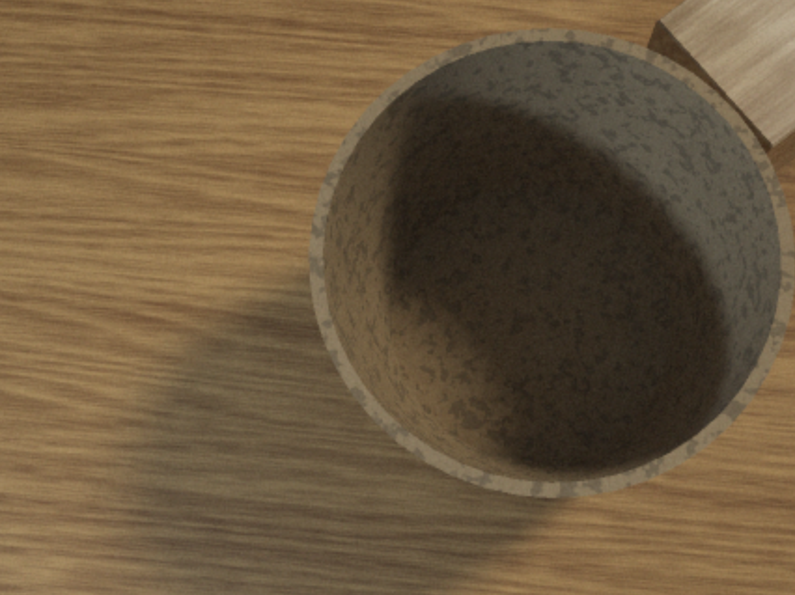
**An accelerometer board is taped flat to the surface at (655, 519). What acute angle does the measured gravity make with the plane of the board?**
approx. 90°

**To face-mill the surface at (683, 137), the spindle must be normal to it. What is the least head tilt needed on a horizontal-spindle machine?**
approx. 2°

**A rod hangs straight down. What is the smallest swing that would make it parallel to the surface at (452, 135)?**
approx. 4°

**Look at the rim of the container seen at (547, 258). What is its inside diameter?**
approx. 0.115 m

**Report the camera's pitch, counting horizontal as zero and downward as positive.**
approx. 76°

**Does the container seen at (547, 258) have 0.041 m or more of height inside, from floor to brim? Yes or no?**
yes

